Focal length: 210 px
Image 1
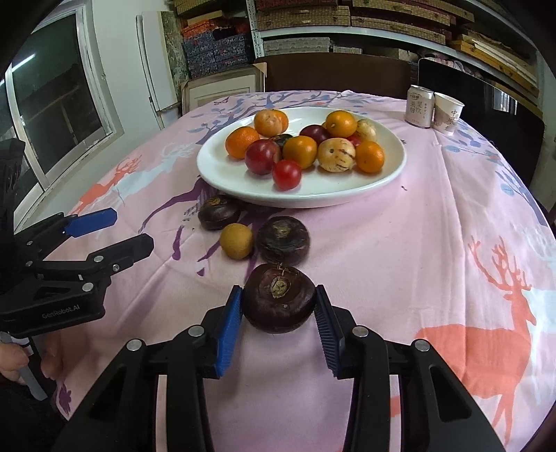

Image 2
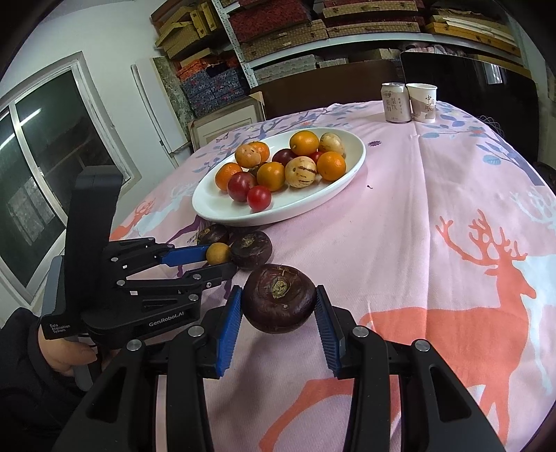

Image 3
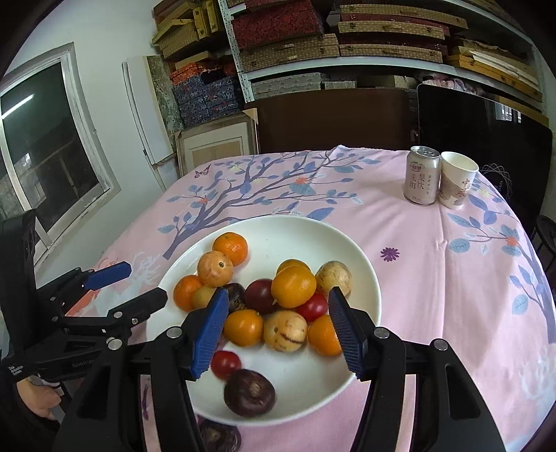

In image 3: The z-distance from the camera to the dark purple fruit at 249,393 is 12.5 cm.
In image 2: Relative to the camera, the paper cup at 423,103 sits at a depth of 30.3 cm.
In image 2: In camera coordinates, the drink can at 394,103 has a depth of 34.1 cm.
